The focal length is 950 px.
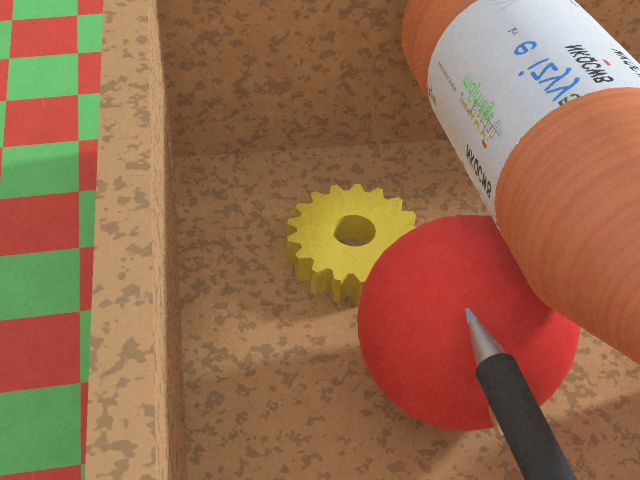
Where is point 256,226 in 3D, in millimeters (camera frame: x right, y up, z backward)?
(-26, 5, -382)

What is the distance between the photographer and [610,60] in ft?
0.86

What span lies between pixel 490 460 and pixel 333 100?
16.3cm

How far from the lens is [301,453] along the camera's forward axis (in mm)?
313

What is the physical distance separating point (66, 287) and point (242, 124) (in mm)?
100

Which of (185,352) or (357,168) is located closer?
(185,352)

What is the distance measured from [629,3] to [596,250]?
0.641 feet

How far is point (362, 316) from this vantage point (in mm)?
300

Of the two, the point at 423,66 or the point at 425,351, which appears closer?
the point at 425,351

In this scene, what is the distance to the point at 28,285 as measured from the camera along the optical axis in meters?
0.36

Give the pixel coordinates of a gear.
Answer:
[339,224]

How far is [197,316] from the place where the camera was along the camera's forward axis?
350 mm

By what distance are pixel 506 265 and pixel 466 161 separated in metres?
0.03

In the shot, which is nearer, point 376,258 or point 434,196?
point 376,258

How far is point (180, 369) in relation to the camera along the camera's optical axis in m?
0.31

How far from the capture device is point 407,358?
0.28 m

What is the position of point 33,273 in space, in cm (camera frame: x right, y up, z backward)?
(-11.0, -1.3, -36.6)

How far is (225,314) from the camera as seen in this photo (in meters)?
0.35
